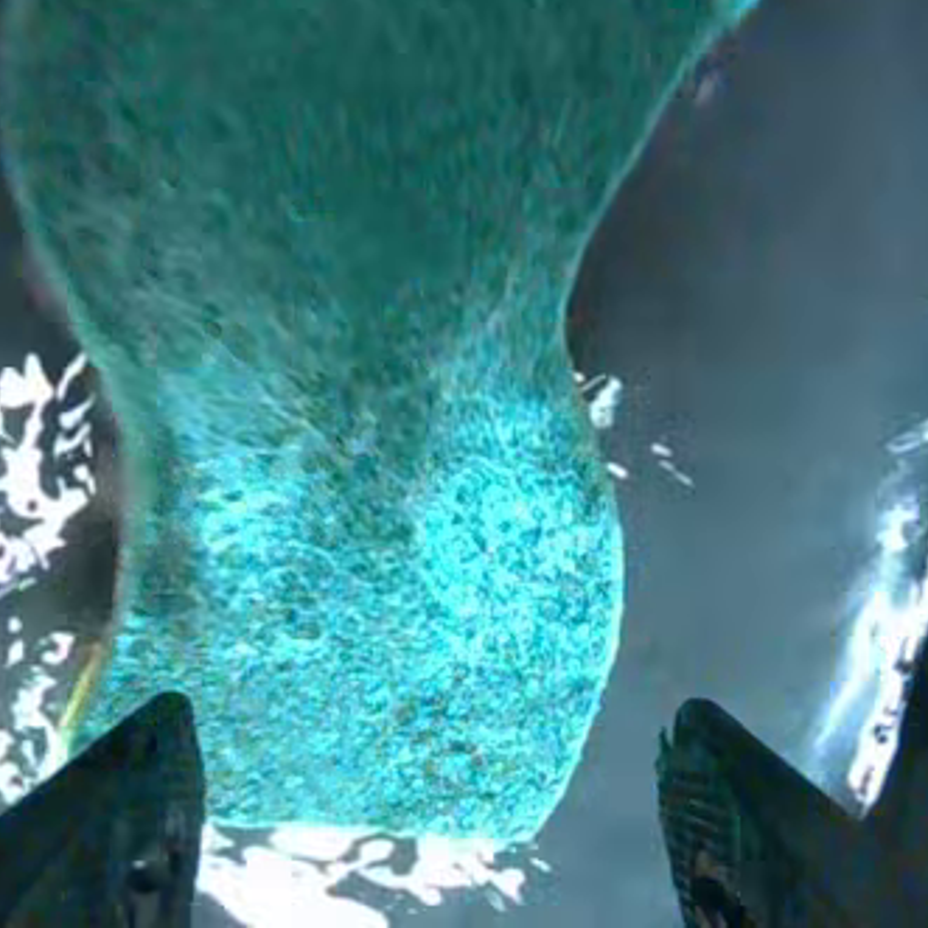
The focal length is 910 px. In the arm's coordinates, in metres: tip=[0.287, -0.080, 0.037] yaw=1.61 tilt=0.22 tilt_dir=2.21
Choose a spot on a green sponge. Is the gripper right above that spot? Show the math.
Green sponge: at (329, 105)
Where the gripper would land: (381, 577)
Gap right in the picture ≈ -0.006 m
Gap up in the picture ≈ 0.063 m
Picture right, in the arm's axes = (cos(yaw), sin(yaw)) = (cos(1.61), sin(1.61)) = (-0.039, 0.999)
Picture up, in the arm's axes = (-sin(yaw), cos(yaw)) = (-0.999, -0.039)
Move = gap right × picture right + gap up × picture up = -0.006 × (-0.039, 0.999) + 0.063 × (-0.999, -0.039) = (-0.063, -0.008) m
New position = tip + move = (0.287, -0.080) + (-0.063, -0.008) = (0.224, -0.088) m
Length of the move = √((-0.063)² + (-0.008)²) = 0.064 m
Lined up (within 0.02 m)? 0.064 ≥ 0.02, so no
